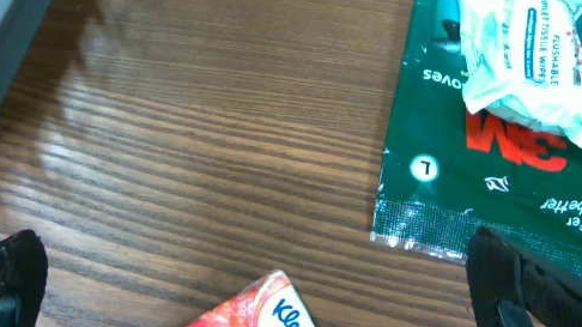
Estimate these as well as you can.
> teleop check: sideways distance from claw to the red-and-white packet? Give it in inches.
0.1 inches right.
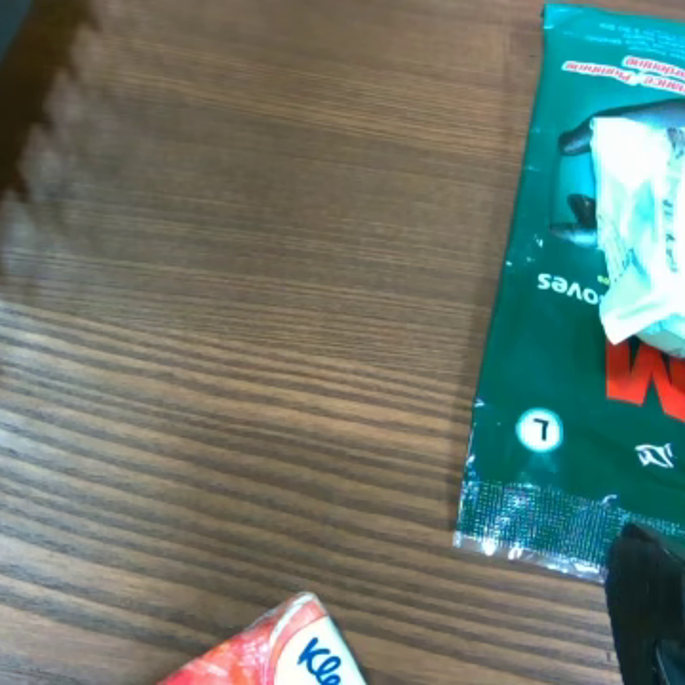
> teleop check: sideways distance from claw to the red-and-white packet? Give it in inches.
0.1 inches right.
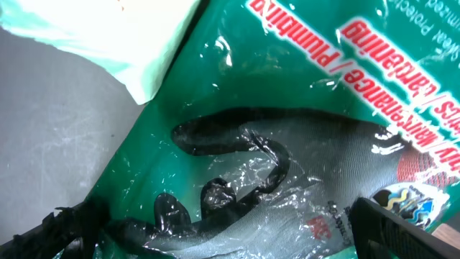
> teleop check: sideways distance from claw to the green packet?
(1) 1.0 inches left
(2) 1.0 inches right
2
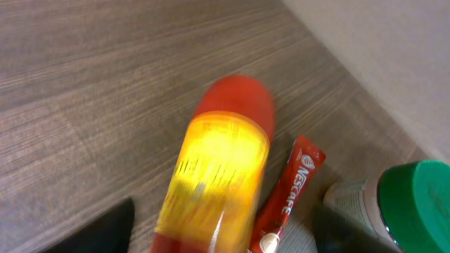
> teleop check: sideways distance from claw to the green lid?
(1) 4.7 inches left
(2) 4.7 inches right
2
